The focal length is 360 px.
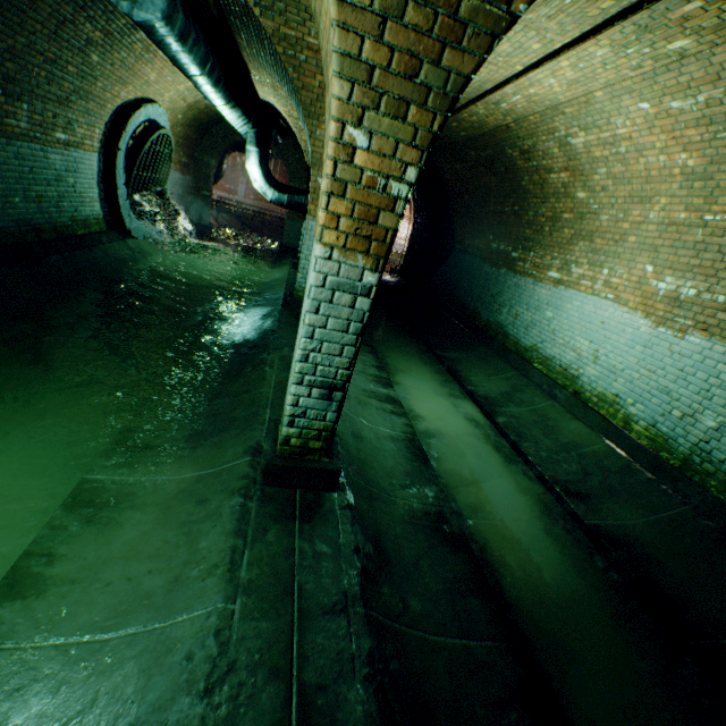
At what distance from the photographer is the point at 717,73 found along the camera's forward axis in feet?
11.7

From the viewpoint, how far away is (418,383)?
690cm

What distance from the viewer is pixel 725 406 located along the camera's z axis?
14.0ft

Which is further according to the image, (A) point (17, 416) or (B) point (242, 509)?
(A) point (17, 416)

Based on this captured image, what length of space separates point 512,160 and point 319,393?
303 inches

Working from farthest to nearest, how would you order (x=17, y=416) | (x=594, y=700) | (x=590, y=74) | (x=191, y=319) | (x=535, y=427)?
(x=191, y=319)
(x=535, y=427)
(x=590, y=74)
(x=17, y=416)
(x=594, y=700)

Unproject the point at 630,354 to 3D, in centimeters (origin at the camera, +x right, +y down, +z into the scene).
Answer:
(405, -13, 551)

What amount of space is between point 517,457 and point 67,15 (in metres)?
9.30

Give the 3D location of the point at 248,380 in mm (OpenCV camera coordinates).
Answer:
(-1444, 223, 4598)

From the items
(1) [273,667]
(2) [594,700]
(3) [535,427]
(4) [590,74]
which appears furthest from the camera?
(3) [535,427]

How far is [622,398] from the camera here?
5.51 metres

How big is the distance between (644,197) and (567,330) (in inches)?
92.8

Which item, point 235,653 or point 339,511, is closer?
point 235,653

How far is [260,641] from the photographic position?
1874 mm

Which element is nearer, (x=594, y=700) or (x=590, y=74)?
(x=594, y=700)

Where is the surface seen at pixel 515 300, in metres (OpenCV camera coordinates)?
(3.56, -1.47, 8.48)

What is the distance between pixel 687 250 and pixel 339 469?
5443mm

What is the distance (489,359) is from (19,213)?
30.3ft

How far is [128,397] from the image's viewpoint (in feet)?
13.9

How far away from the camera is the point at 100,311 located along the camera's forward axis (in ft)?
20.3

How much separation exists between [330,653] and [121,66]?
10186 mm

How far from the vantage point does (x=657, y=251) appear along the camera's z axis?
5.25 meters

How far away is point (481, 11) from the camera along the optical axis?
5.67 feet
